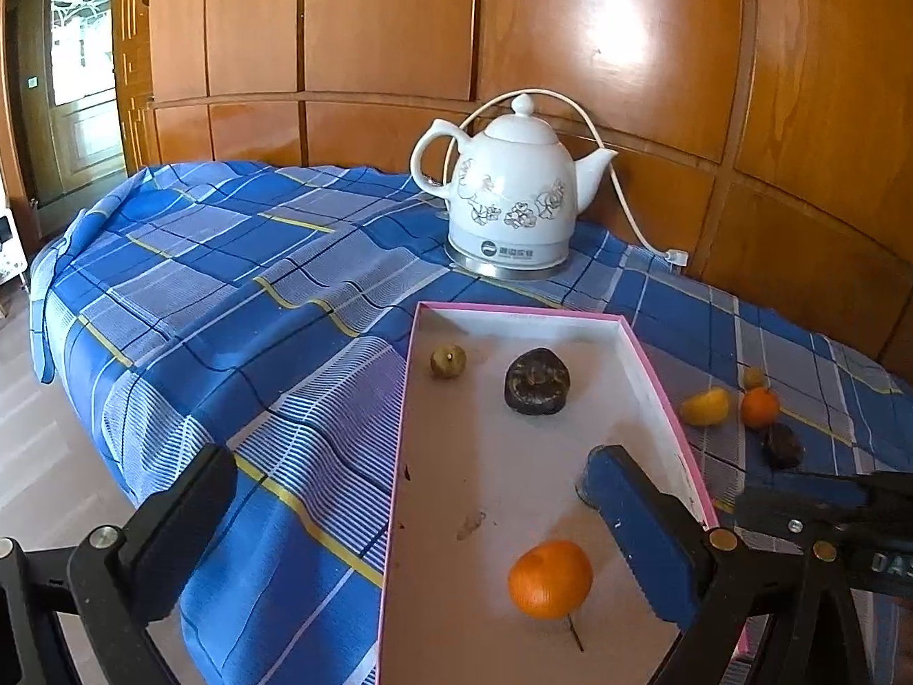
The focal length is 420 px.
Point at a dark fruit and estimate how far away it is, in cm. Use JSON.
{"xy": [536, 384], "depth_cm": 28.3}
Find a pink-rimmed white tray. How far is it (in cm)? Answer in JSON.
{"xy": [486, 477], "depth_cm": 24.7}
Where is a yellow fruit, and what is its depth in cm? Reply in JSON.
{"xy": [704, 409], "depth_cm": 27.2}
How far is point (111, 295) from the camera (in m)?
0.415
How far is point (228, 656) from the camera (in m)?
0.149
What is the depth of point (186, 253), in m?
0.508
